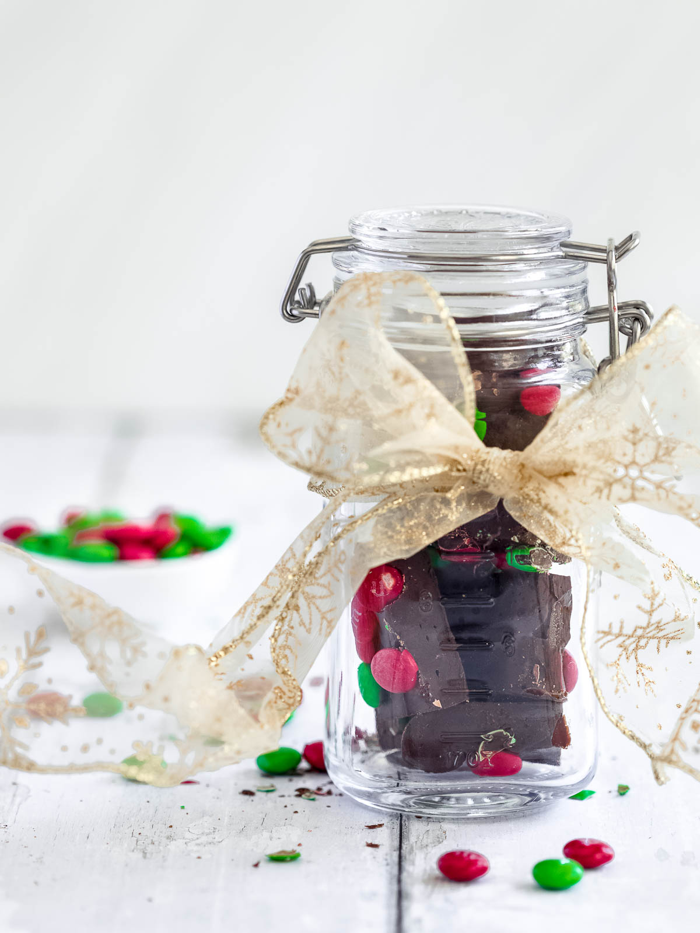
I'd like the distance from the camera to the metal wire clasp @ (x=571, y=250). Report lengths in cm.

41.3 cm.

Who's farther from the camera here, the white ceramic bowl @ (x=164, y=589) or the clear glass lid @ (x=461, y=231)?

The white ceramic bowl.

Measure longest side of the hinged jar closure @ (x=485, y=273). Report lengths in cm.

8.6 cm.

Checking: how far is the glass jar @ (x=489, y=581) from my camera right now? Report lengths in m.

0.409 m.

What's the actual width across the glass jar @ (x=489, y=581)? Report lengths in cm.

6.2 cm.

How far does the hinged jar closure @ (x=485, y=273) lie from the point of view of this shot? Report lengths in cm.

40.6 cm.

